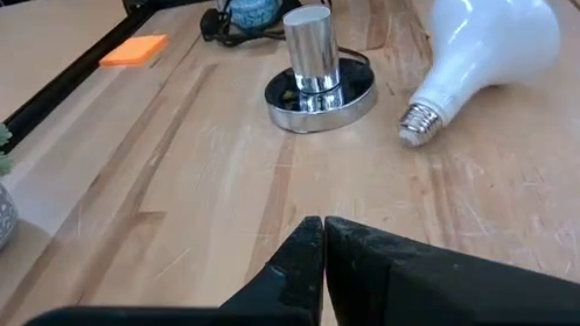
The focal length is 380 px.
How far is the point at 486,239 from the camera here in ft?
0.671

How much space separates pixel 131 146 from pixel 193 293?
19.0 centimetres

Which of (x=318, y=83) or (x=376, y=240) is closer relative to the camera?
(x=376, y=240)

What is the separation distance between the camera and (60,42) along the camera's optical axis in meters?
0.667

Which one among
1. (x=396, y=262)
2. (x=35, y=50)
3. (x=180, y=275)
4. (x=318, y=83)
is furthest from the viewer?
(x=35, y=50)

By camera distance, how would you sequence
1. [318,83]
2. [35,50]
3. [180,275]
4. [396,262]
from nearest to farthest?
[396,262], [180,275], [318,83], [35,50]

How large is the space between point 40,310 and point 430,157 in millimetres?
267

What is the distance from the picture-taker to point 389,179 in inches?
9.95

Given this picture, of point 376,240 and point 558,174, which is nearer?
point 376,240

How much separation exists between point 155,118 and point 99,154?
0.066m

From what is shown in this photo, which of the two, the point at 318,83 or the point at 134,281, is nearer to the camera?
the point at 134,281

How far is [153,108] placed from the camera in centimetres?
39.9

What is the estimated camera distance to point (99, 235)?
262mm

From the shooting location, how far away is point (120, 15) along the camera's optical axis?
0.728m

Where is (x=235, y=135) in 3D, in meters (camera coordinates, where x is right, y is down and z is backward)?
(-0.048, -0.024, -0.330)

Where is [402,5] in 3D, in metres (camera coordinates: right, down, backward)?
(0.142, -0.201, -0.485)

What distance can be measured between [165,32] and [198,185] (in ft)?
1.339

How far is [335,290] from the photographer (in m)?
0.090

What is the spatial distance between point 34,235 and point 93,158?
9.1 cm

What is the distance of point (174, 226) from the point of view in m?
0.256

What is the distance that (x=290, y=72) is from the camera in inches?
14.03

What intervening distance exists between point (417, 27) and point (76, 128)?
0.391 m

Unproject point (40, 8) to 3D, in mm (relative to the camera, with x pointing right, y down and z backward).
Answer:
(-652, -404, -961)
